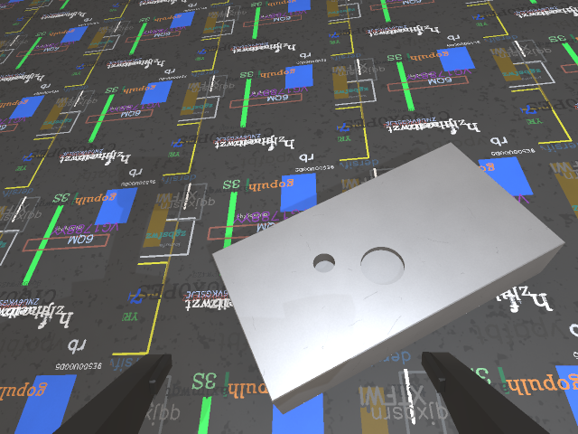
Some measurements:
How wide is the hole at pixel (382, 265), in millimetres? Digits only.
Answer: 24
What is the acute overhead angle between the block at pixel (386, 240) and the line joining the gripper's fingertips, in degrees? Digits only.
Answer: 25
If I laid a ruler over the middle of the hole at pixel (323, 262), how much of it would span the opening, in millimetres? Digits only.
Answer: 13
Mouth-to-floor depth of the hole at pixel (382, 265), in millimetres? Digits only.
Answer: 4
